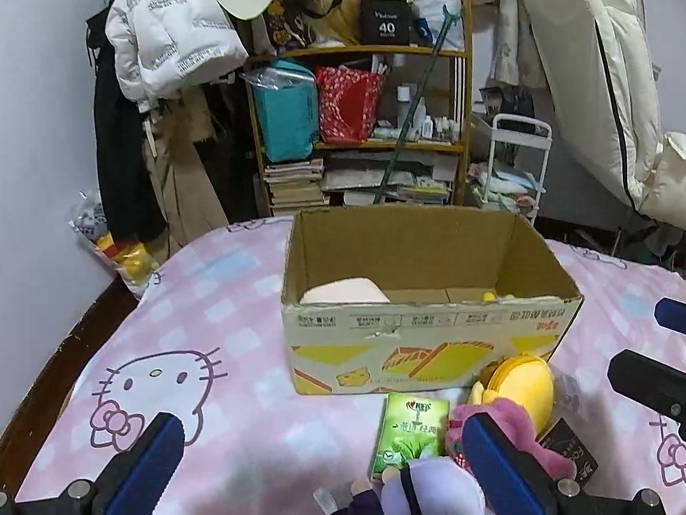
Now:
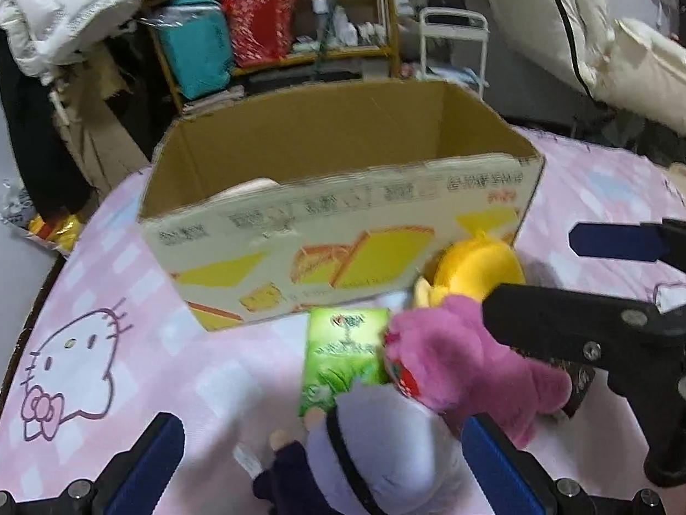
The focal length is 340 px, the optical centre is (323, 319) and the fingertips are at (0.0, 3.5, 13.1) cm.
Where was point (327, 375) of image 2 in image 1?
[399, 445]
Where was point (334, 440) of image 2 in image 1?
[406, 489]
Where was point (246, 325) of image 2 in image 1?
[332, 395]
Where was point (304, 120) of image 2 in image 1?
[403, 233]
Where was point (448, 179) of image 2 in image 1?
[512, 312]
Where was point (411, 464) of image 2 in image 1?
[460, 512]
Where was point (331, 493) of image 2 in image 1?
out of view
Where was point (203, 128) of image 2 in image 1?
[319, 223]
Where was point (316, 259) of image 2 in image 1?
[405, 357]
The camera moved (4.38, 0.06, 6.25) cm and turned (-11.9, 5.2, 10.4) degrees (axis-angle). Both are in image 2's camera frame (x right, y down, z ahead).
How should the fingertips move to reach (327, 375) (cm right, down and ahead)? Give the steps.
Same point in image 1: (399, 445)
Lens distortion: too large to triangulate
Depth by eye ≈ 19.3 cm
Right of the camera = (x - centre x) · depth / focal length = (327 - 323) · 19.3 / 340 = 0.2 cm
Down from the camera = (y - centre y) · depth / focal length = (375 - 319) · 19.3 / 340 = 3.2 cm
From the fingertips = (right, down, depth) - fingertips = (0.2, 3.2, 19.3) - (0.0, 3.5, 13.1) = (0.2, -0.3, 6.2) cm
Between the fingers? no
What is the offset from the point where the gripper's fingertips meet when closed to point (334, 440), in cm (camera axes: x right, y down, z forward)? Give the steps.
Same point in image 1: (406, 489)
Lens distortion: too large to triangulate
Depth by eye ≈ 14.6 cm
Right of the camera ≈ 0.5 cm
Down from the camera ≈ 5.4 cm
From the fingertips = (right, down, depth) - fingertips = (0.5, 5.4, 14.6) - (0.0, 3.5, 13.1) = (0.5, 1.9, 1.5) cm
Between the fingers? no
